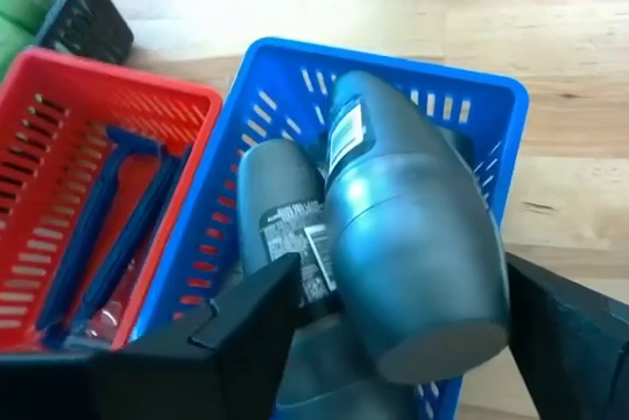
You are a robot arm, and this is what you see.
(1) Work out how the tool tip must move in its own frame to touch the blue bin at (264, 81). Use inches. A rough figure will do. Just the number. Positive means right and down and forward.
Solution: -2, -2, 3
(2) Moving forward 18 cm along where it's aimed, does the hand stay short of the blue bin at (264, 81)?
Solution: no
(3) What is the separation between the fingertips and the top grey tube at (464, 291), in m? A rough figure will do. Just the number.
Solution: 0.04
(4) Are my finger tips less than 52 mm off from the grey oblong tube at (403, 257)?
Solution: yes
